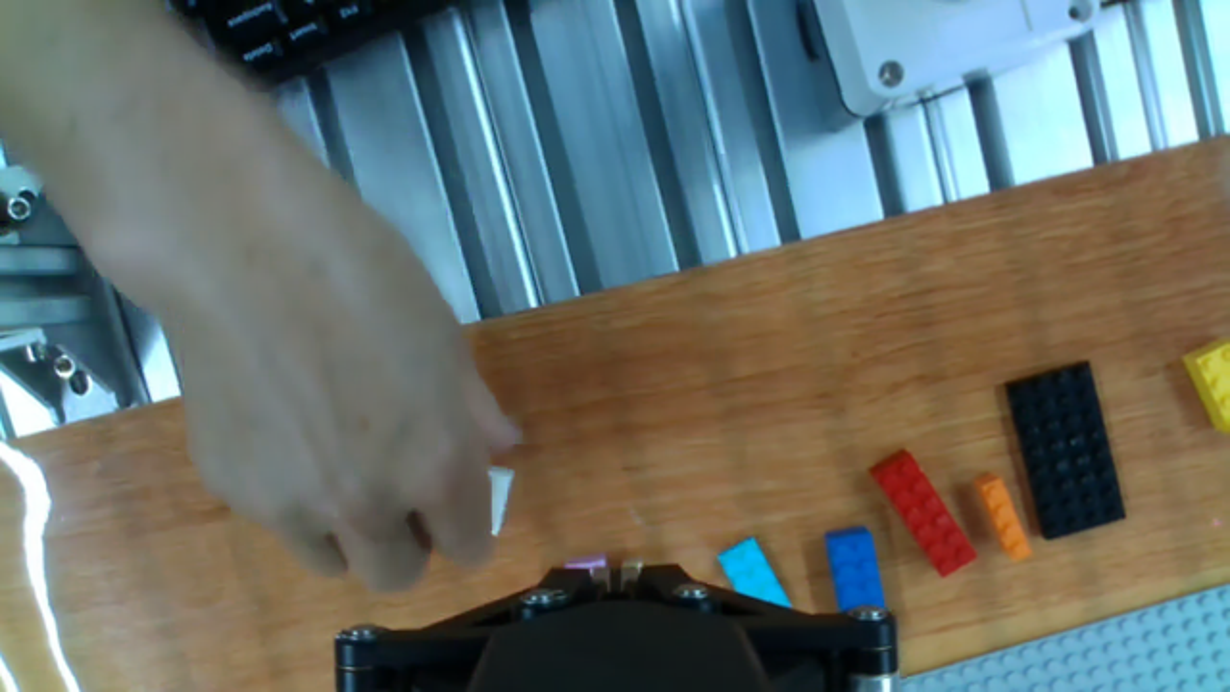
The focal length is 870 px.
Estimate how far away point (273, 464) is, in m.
0.232
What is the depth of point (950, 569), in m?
0.329
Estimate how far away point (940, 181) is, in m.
0.329
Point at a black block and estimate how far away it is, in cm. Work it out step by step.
Location: (1065, 448)
Edge pixels: (1046, 373), (1085, 530)
Size in the image = sqrt((1085 - 1046)^2 + (530 - 373)^2) = 162 px
Real size: about 6.3 cm
Distance = focal length * real size / size in the image = 870 * 6.3 / 162 = 33.8 cm
